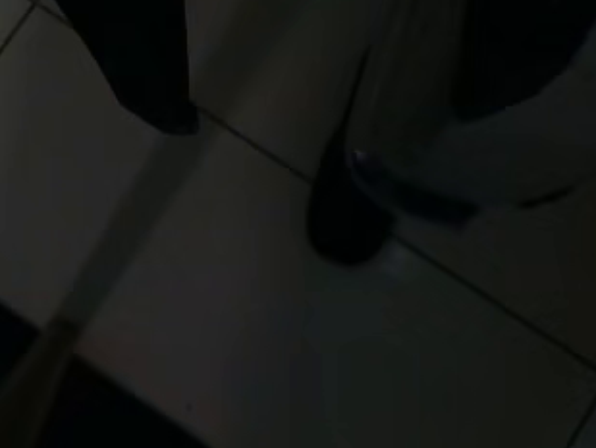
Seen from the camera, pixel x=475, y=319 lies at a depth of 62.9 centimeters.
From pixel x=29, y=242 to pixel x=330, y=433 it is 29.7 centimeters.
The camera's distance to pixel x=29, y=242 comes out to 64.1 centimeters.
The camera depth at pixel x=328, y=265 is 63.5 centimeters.
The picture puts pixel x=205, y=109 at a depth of 65.0 centimeters.
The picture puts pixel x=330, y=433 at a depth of 62.5 centimeters.
